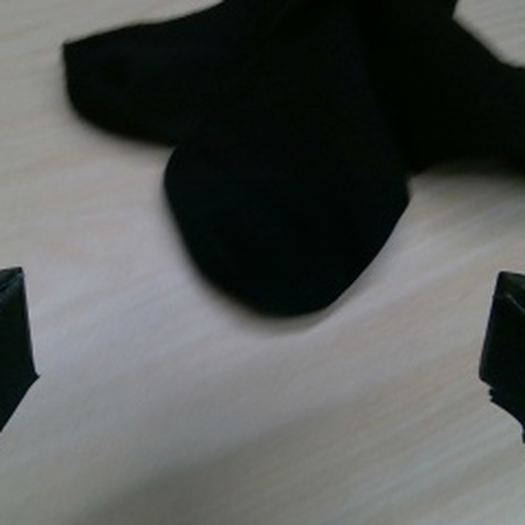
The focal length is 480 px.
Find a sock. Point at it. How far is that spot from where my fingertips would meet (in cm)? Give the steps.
Where the fingertips would meet: pixel (252, 294), depth ≈ 11.4 cm
Sock: pixel (285, 178), depth ≈ 19.1 cm
Forward = object depth - fingertip depth = 19.1 - 11.4 = 7.7 cm
Right of the fingertips ≈ 2.0 cm
Down from the fingertips ≈ -4.1 cm
Distance = √(forward² + right² + down²) = √(7.7² + 2.0² + (-4.1)²) = 8.9 cm
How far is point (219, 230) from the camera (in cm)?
17.7
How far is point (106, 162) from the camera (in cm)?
19.2
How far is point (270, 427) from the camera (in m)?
0.143
